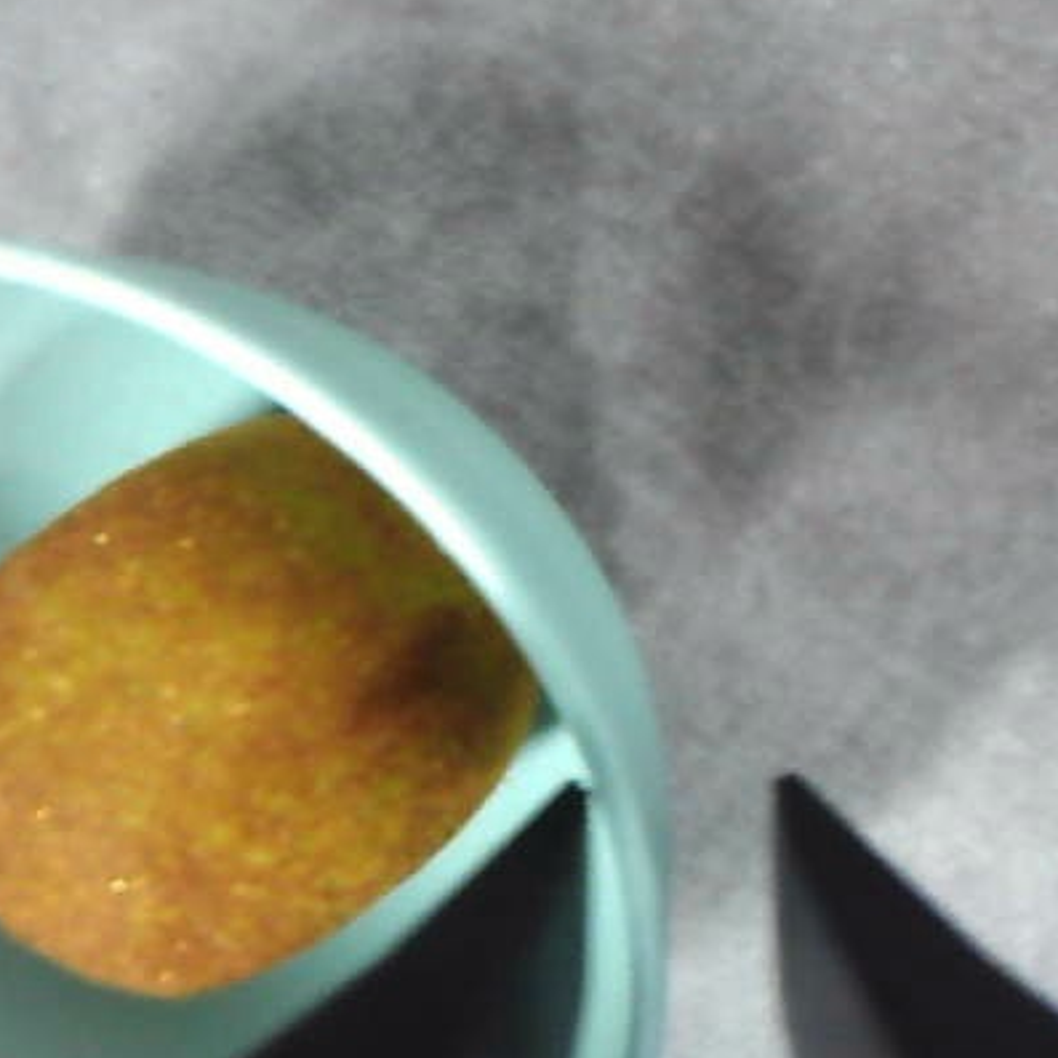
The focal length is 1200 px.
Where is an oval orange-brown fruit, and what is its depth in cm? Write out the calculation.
Location: (201, 704)
Edges: (56, 521), (352, 916)
Size in pixels = √((352 - 56)² + (916 - 521)²) = 494 px
Physical size ≈ 5.0 cm
Depth = focal length × physical size / size in pixels = 1200 × 5.0 / 494 = 12.1 cm
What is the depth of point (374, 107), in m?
0.140
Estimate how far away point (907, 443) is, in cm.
13.9
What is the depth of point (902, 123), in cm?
12.8
